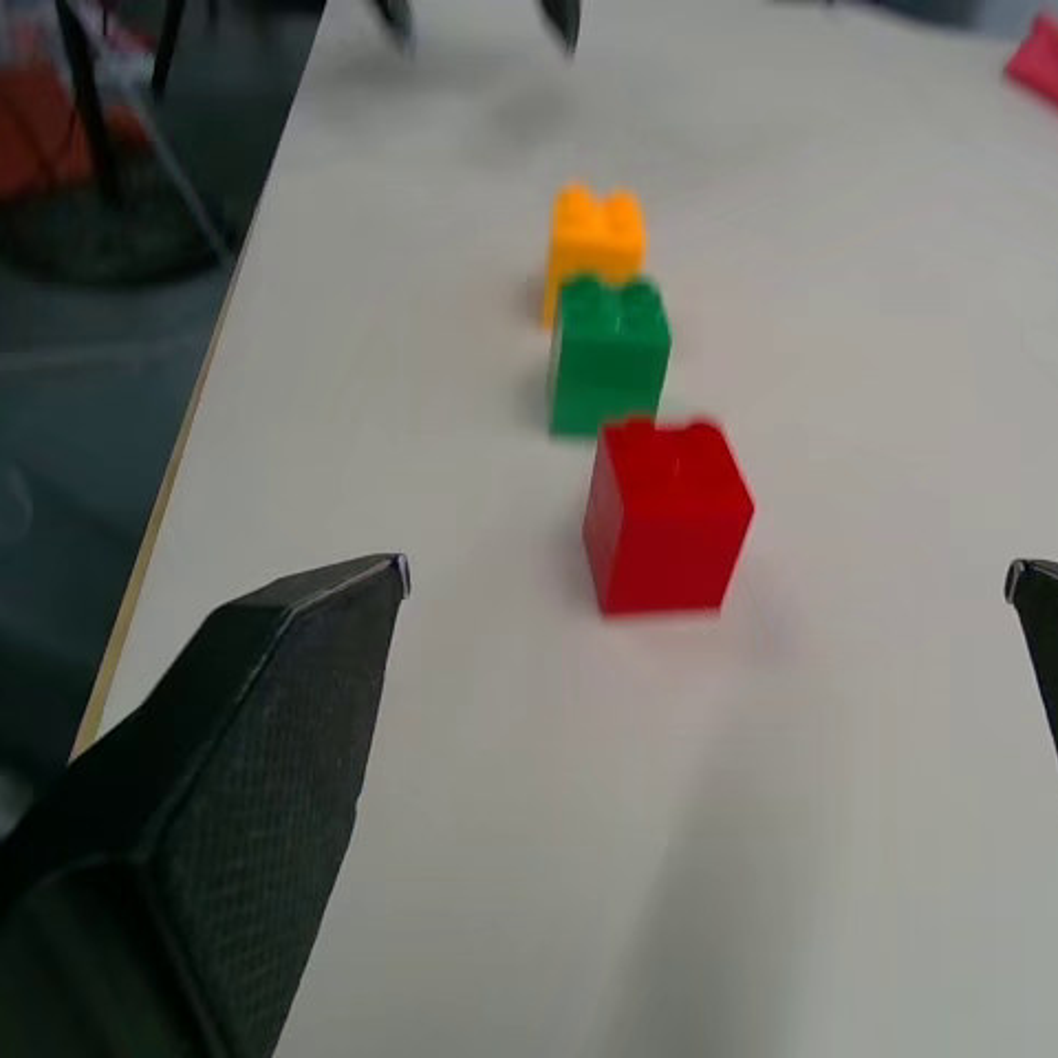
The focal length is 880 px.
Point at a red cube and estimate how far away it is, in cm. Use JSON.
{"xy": [671, 508], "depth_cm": 18.0}
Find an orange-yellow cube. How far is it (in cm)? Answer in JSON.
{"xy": [596, 232], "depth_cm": 27.2}
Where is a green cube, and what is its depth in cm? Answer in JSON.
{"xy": [611, 347], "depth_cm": 22.9}
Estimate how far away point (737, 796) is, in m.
0.175
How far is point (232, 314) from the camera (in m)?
0.265
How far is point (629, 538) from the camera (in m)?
0.183
